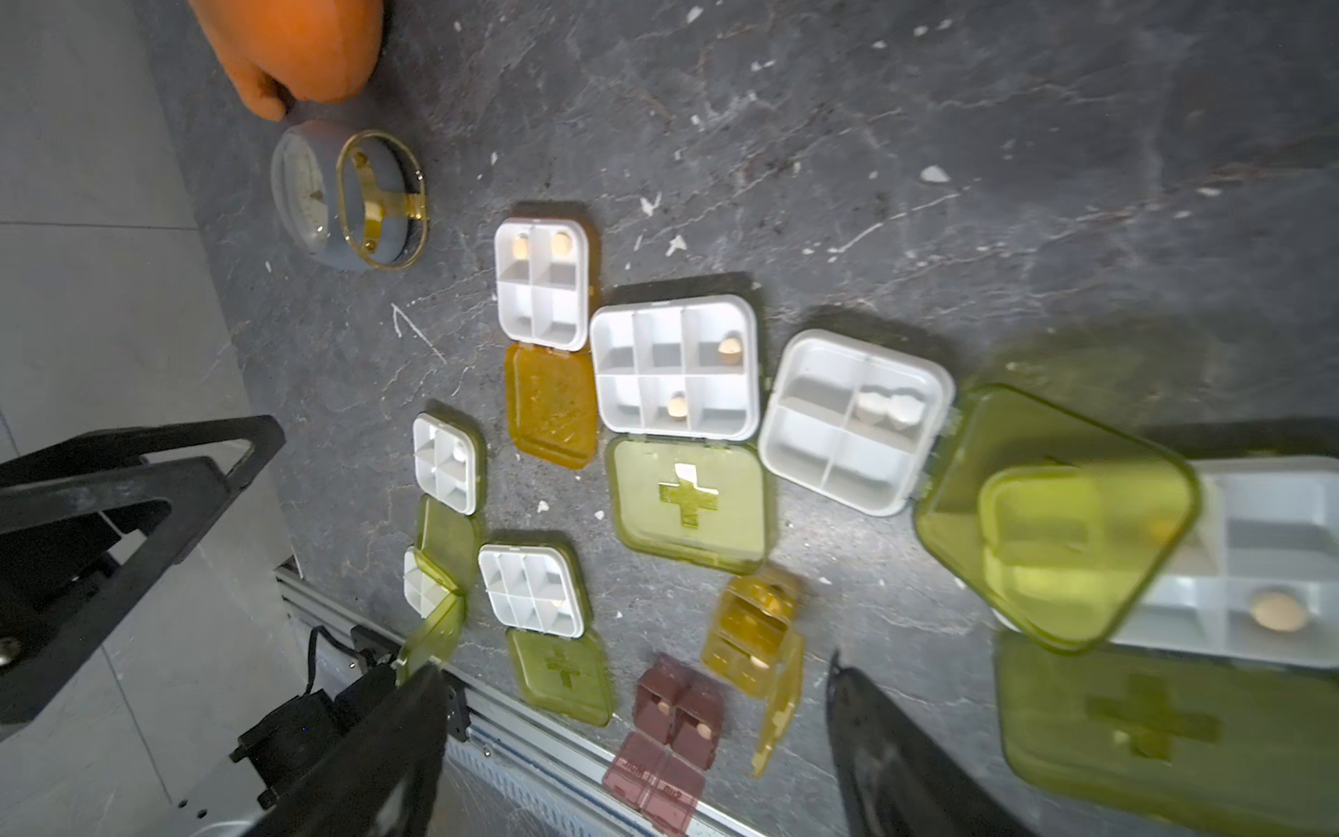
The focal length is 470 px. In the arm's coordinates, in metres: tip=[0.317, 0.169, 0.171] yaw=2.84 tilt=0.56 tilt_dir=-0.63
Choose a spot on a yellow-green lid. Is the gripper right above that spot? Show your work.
Yellow-green lid: at (1057, 510)
Going straight down, the gripper lands at: (813, 454)
Gap right in the picture ~ 0.089 m
Gap up in the picture ~ -0.004 m
Picture right, in the arm's axes = (cos(yaw), sin(yaw)) = (cos(2.84), sin(2.84)) = (-0.955, 0.297)
Picture up, in the arm's axes = (-sin(yaw), cos(yaw)) = (-0.297, -0.955)
Move = gap right * picture right + gap up * picture up = 0.089 * (-0.955, 0.297) + (-0.004) * (-0.297, -0.955) = (-0.084, 0.030) m
Target = tip + move = (0.317, 0.169) + (-0.084, 0.030) = (0.233, 0.199) m
Distance to move = sqrt((-0.084)**2 + 0.030**2) = 0.089 m
Lined up (within 0.02 m)? 0.089 >= 0.02, so no
